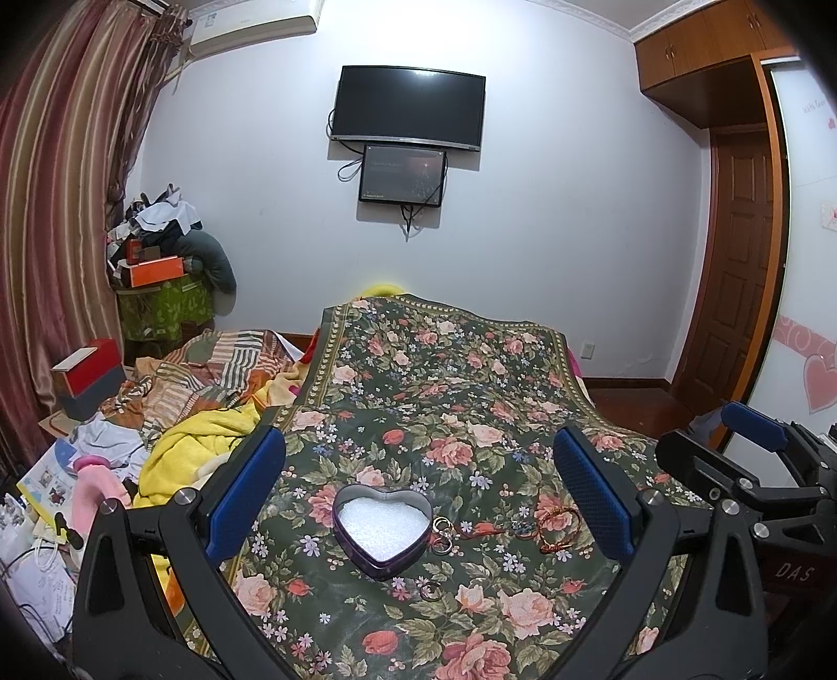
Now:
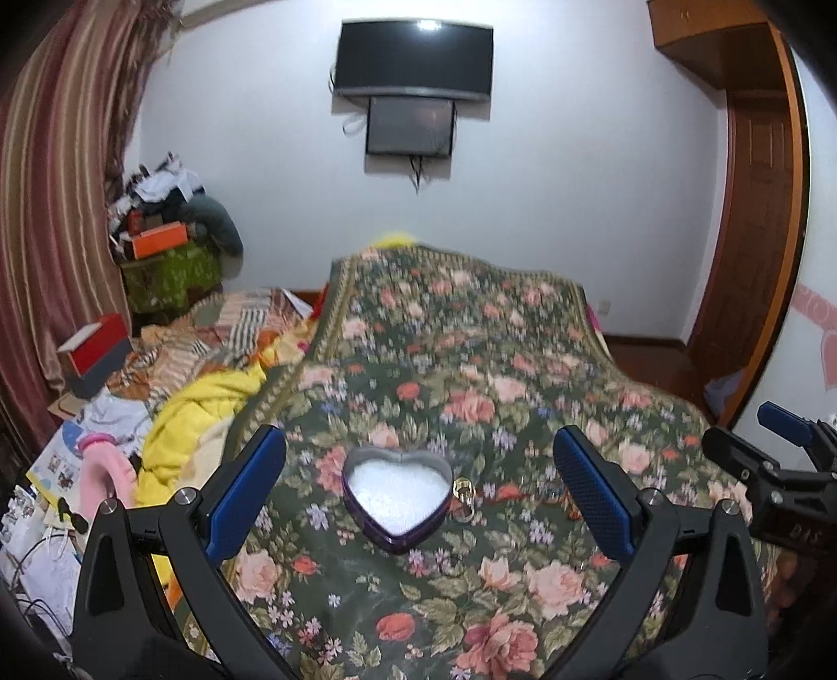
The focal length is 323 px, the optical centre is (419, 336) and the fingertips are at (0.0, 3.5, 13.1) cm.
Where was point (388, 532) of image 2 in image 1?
[374, 559]
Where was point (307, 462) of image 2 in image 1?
[301, 497]
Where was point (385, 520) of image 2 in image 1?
[371, 549]
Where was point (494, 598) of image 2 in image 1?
[469, 619]
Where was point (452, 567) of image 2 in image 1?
[432, 592]
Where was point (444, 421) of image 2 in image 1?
[426, 464]
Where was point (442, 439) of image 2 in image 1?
[424, 481]
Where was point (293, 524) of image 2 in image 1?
[288, 552]
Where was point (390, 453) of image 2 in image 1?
[376, 492]
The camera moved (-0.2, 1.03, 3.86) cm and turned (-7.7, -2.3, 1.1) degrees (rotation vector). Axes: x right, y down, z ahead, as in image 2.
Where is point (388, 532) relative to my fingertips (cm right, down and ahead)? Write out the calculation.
Match in image 1: (374, 559)
Lens distortion: too large to triangulate
Depth by eye ~ 21.4 cm
Right of the camera ~ -2.4 cm
Down from the camera ~ 15.0 cm
Offset = (right, down, depth) - fingertips = (-2.4, 15.0, 21.4) - (0.0, 3.5, 13.1) = (-2.4, 11.5, 8.3) cm
Between the fingers? no
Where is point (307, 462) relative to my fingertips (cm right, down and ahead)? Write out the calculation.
Match in image 1: (301, 497)
Lens distortion: too large to triangulate
Depth by eye ~ 29.4 cm
Right of the camera ~ -11.3 cm
Down from the camera ~ 12.7 cm
Offset = (right, down, depth) - fingertips = (-11.3, 12.7, 29.4) - (0.0, 3.5, 13.1) = (-11.3, 9.2, 16.3) cm
Between the fingers? no
